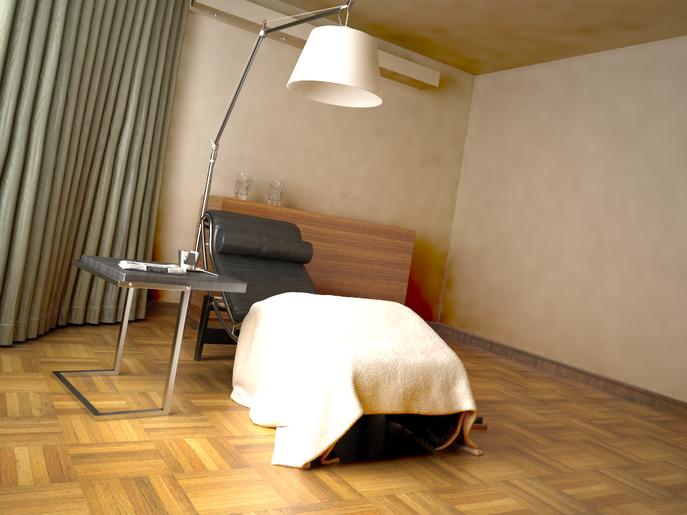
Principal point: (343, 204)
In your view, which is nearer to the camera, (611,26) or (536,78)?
(611,26)

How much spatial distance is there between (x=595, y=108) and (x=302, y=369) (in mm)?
3380

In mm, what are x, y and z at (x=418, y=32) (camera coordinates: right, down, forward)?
(608, -1383, 4771)

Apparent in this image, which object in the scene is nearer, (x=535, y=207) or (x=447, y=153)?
(x=535, y=207)

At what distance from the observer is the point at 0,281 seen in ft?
8.82

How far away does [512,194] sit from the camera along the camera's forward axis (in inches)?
200

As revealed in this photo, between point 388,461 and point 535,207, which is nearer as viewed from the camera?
point 388,461

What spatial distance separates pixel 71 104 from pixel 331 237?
204cm

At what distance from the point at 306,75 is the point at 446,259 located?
3.41 m

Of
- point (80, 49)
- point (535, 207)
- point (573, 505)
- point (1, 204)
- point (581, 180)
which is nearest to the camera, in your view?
point (573, 505)

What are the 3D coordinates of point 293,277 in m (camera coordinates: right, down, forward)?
(-0.28, 0.41, 3.35)

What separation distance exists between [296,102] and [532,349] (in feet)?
8.81

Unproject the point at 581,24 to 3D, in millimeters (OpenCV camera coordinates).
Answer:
(1649, -1246, 4107)

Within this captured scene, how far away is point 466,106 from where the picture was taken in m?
5.64

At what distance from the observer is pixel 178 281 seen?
2256mm

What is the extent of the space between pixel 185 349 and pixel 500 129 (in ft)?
11.1

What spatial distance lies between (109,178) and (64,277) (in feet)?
2.02

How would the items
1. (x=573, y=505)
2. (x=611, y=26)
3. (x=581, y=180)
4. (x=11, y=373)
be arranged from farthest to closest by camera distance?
1. (x=581, y=180)
2. (x=611, y=26)
3. (x=11, y=373)
4. (x=573, y=505)

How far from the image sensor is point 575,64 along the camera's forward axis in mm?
4730

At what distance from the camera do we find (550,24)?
419 cm

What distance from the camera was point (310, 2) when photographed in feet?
14.8

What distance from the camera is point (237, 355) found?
261cm

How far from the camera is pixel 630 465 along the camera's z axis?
100 inches
